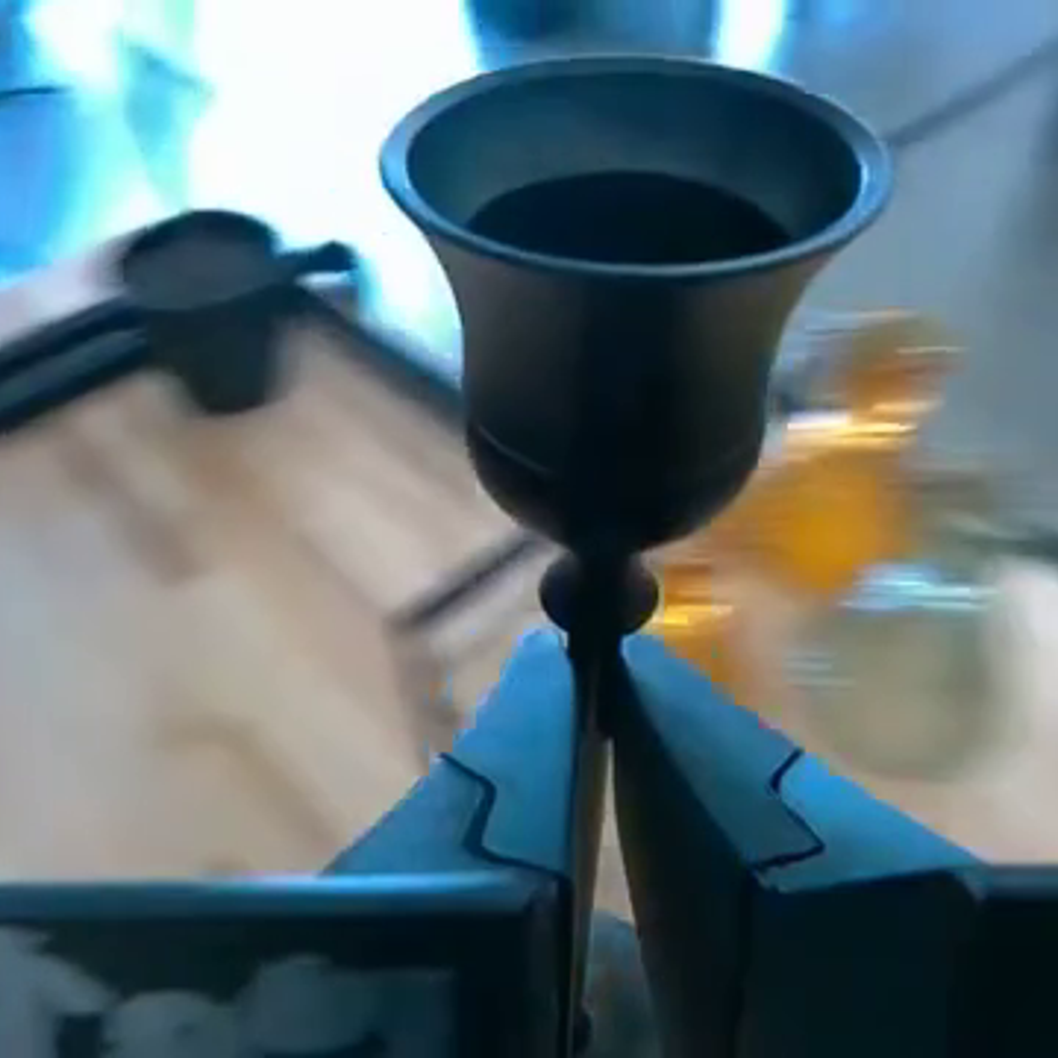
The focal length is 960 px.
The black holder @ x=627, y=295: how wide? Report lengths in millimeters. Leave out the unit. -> 38
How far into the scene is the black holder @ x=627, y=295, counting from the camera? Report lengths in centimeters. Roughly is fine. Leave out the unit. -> 7
